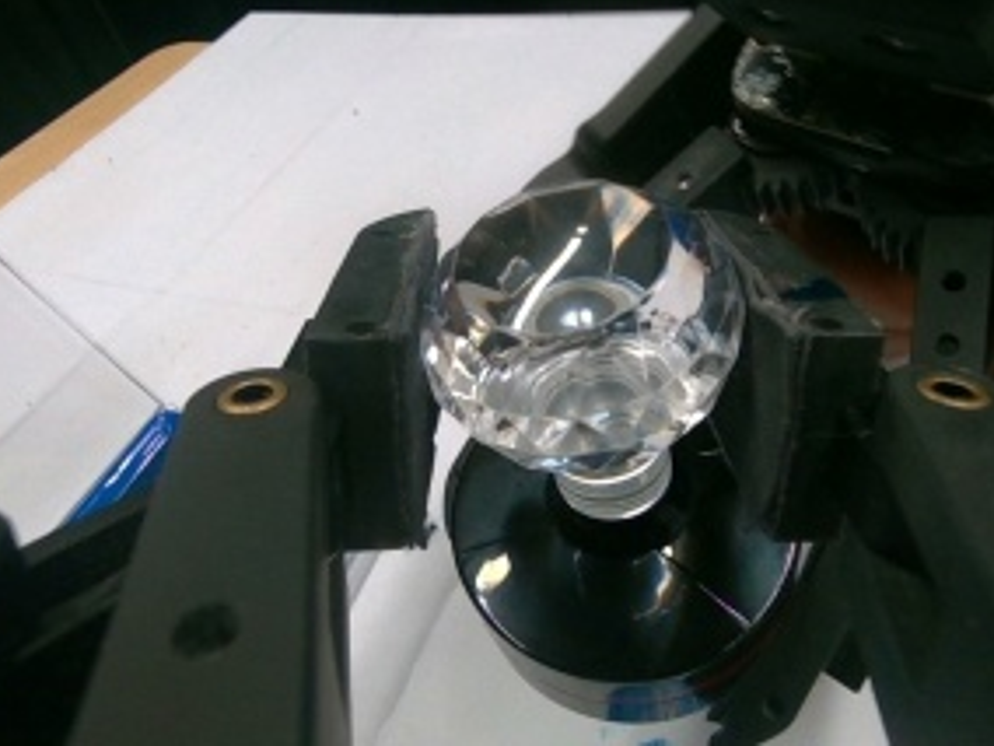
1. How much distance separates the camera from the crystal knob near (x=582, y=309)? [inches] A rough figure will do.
3 in.
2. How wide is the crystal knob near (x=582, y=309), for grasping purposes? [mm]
35 mm.
